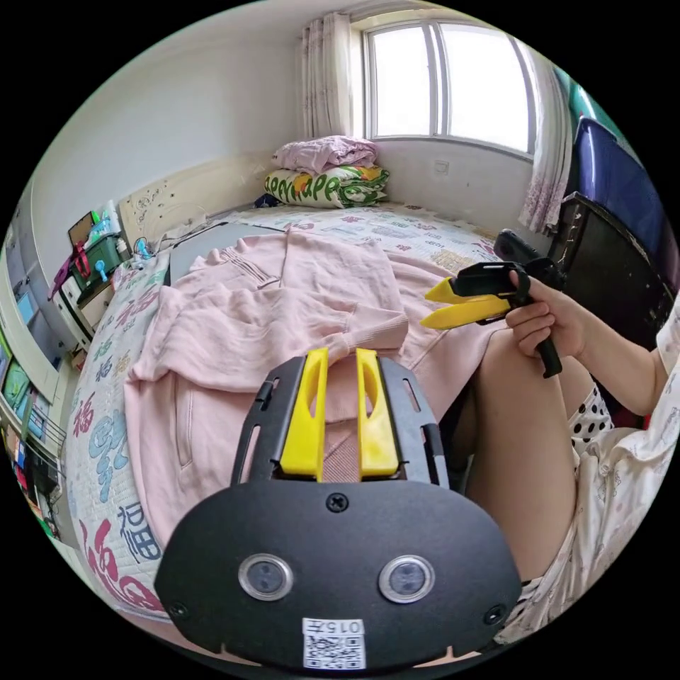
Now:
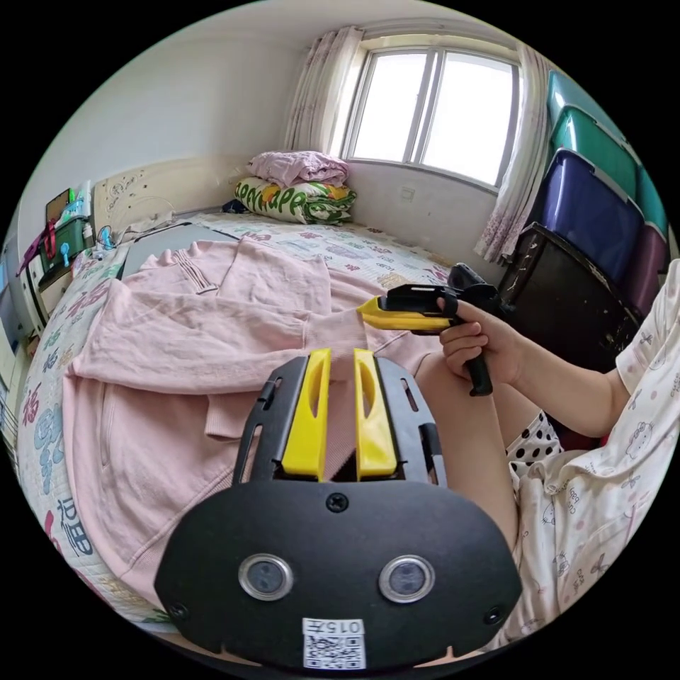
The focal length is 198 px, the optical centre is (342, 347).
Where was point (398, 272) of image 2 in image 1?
[448, 248]
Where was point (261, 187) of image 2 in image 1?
[291, 178]
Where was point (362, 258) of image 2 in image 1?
[410, 237]
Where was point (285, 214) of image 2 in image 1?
[321, 201]
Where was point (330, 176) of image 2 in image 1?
[359, 158]
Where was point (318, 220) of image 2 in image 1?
[355, 203]
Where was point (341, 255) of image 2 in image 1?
[388, 236]
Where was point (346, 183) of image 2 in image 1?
[377, 162]
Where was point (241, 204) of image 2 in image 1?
[273, 197]
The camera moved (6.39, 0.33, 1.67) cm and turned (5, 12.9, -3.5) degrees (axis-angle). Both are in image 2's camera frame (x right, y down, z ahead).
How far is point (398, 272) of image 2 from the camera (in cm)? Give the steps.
Same point in image 1: (448, 248)
Lens distortion: too large to triangulate
Estimated depth ≈ 96.4 cm
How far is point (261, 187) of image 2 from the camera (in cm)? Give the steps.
Same point in image 1: (291, 178)
Lens distortion: too large to triangulate
Estimated depth ≈ 170.8 cm
